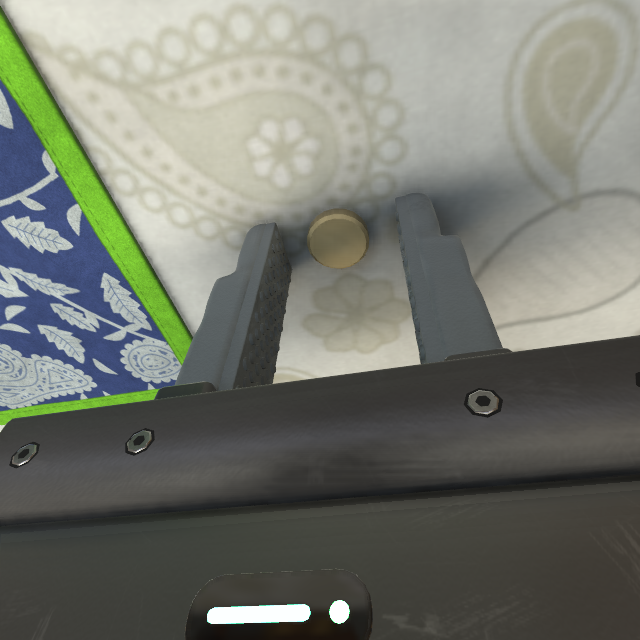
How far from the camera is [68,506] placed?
62 millimetres

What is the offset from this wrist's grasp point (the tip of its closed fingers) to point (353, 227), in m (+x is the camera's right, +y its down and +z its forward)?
(0.004, -0.001, -0.009)

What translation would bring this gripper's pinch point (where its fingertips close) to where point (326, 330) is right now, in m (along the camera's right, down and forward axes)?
(-0.004, 0.033, 0.028)

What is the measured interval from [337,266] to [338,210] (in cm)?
1.9

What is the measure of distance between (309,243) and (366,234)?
1.9 cm

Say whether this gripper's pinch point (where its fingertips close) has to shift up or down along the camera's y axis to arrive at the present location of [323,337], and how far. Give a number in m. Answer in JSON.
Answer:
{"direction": "down", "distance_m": 0.035}

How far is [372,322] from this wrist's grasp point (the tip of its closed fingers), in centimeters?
4.0

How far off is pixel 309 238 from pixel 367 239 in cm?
1.9

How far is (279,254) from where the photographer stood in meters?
0.145

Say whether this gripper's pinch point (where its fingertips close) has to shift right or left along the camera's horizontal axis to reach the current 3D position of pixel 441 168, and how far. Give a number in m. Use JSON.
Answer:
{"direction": "right", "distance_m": 0.030}

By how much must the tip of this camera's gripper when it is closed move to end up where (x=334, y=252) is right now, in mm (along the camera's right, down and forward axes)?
(-2, 6, -3)

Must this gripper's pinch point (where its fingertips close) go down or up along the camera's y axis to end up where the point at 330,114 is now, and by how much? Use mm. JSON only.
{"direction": "up", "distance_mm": 30}

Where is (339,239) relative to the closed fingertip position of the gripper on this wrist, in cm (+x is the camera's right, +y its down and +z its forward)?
(0.0, 0.2, -0.6)

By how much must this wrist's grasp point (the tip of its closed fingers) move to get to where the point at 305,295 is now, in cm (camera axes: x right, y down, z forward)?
(-1.2, 1.9, 1.7)

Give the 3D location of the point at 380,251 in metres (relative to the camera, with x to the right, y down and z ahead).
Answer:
(0.021, -0.024, 0.153)

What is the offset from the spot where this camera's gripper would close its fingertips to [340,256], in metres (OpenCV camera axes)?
(0.000, 0.007, -0.002)

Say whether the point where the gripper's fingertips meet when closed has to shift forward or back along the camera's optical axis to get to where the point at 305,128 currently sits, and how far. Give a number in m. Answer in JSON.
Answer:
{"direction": "back", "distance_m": 0.022}

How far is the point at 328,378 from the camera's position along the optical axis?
0.069 m

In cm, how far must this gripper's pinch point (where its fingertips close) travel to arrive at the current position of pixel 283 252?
2.0

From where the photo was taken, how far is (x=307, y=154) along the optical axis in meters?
0.133
